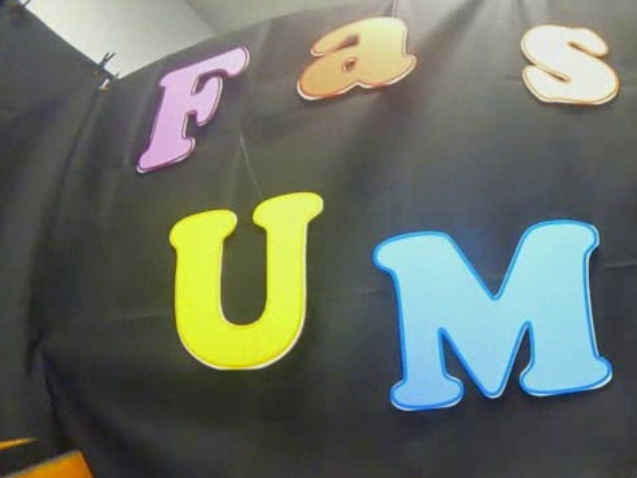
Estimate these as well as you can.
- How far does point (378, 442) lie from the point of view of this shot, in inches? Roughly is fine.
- approx. 22 inches
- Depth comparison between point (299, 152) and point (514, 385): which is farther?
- point (299, 152)
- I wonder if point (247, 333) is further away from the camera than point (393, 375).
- yes
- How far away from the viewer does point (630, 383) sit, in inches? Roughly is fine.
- approx. 17 inches
